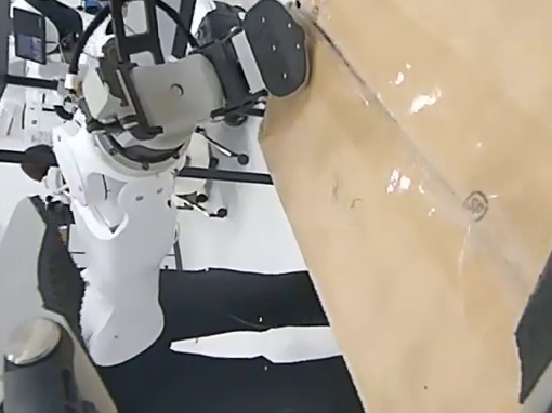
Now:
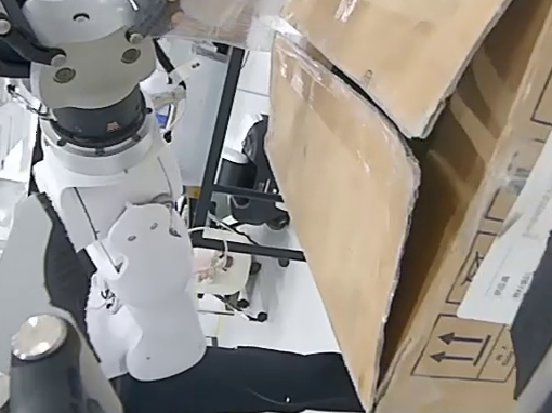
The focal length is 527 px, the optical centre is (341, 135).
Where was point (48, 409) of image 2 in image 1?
on the gripper
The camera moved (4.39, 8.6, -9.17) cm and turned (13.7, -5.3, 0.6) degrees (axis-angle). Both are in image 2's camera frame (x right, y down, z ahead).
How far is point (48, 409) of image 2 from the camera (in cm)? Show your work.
Match in image 1: it moves with the camera, so can't triangulate
Depth by eye ≈ 6.9 cm
